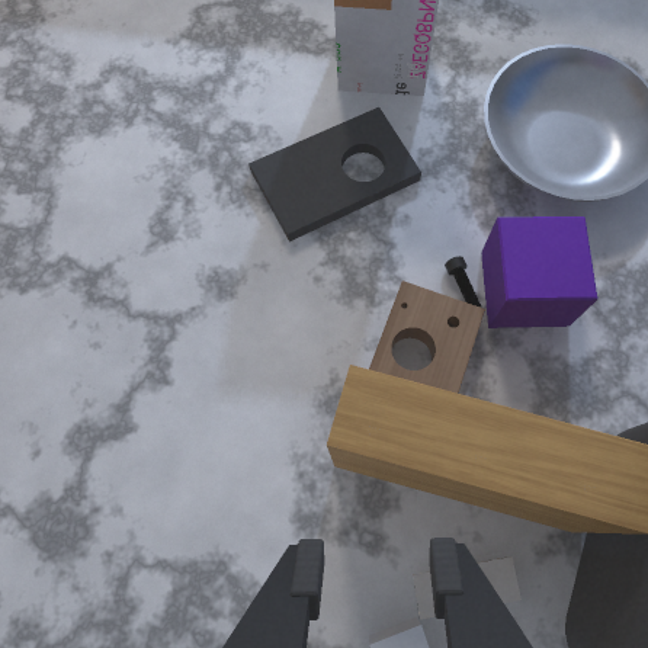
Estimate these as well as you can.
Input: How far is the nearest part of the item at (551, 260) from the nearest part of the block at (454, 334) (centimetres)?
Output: 0.6 cm
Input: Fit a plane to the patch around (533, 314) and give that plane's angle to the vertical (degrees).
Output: 0°
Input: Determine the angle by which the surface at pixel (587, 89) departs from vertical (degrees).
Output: 54°
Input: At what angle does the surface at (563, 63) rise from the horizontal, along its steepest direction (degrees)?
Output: 55°
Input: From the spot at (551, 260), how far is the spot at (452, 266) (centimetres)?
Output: 7.7 cm
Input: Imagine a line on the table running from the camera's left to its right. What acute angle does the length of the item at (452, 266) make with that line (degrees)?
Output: 70°
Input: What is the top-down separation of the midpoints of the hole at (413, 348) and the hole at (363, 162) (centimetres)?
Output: 16.0 cm
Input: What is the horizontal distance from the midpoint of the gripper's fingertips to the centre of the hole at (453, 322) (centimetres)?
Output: 15.4 cm
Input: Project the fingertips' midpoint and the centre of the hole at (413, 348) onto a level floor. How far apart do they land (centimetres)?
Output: 12.6 cm
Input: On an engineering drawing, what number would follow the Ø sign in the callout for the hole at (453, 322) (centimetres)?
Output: 0.9 cm
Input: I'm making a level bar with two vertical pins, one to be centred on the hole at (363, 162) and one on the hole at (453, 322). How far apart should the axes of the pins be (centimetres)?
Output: 15.1 cm
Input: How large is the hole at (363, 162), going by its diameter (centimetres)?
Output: 3.5 cm
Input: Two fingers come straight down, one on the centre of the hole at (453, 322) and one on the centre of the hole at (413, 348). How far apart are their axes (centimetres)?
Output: 3.5 cm
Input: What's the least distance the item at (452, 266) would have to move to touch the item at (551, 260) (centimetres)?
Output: 0.5 cm
